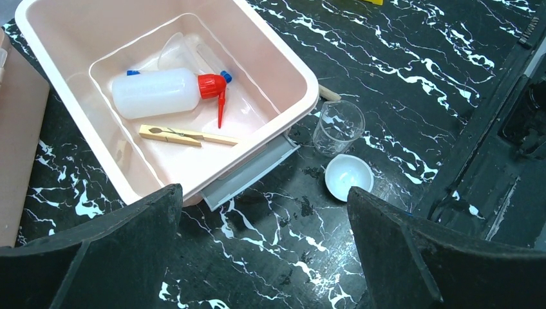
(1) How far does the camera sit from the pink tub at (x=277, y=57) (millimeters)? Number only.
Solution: 295
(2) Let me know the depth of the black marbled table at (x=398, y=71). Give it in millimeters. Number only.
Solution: 454
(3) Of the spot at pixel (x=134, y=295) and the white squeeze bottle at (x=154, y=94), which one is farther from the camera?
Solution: white squeeze bottle at (x=154, y=94)
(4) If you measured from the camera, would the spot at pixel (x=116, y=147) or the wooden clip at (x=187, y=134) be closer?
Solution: spot at pixel (x=116, y=147)
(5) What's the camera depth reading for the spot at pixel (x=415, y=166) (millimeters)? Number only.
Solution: 403
